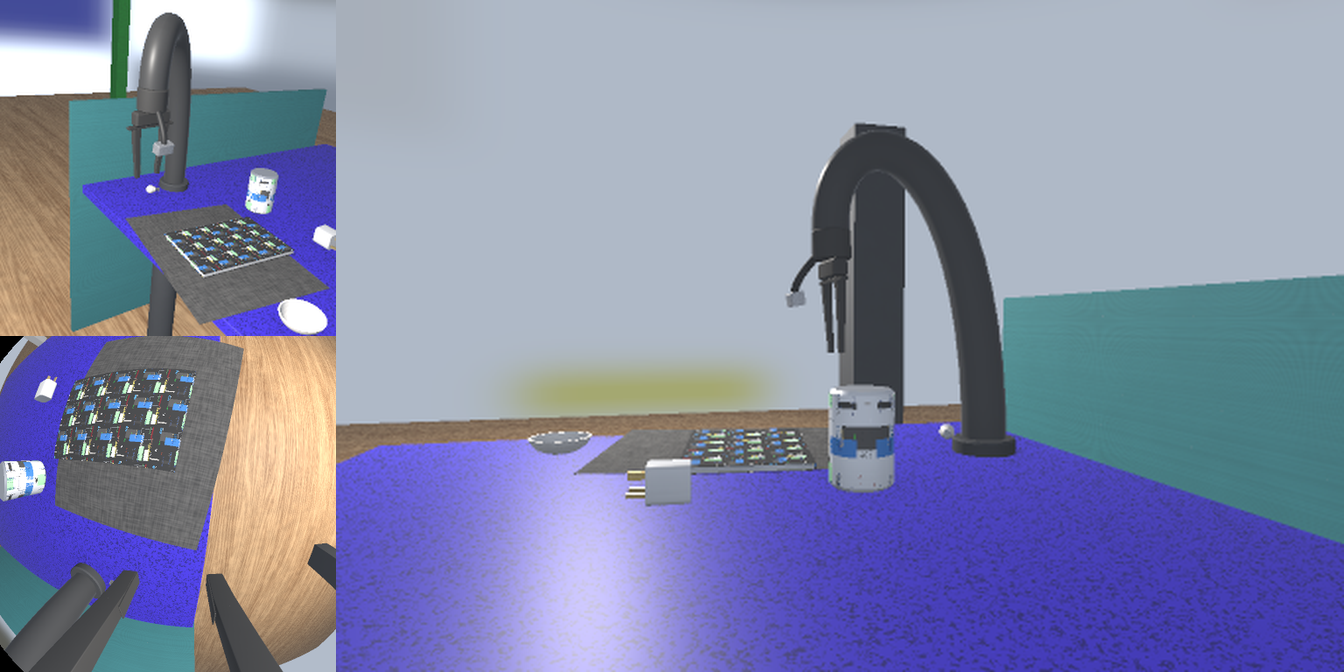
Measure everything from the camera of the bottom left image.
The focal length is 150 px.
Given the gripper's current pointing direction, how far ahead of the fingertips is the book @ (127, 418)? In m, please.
0.119 m more.
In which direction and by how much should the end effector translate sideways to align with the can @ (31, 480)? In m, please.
Looks like 0.294 m left.
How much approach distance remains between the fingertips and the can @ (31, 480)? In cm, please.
I'd say 9.2 cm.
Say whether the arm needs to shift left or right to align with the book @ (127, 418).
For the book @ (127, 418), it's left.
